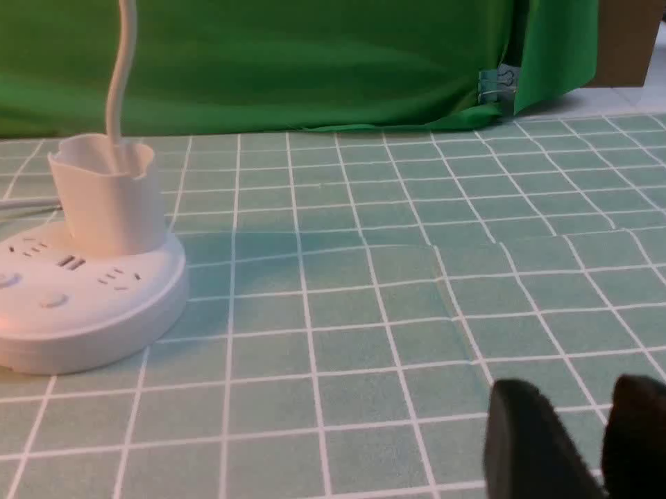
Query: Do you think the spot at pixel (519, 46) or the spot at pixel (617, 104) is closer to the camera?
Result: spot at pixel (519, 46)
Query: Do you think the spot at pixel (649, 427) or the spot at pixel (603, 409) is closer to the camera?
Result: spot at pixel (649, 427)
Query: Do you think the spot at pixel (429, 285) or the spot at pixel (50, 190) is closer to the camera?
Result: spot at pixel (429, 285)
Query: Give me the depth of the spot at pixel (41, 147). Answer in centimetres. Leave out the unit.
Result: 58.6
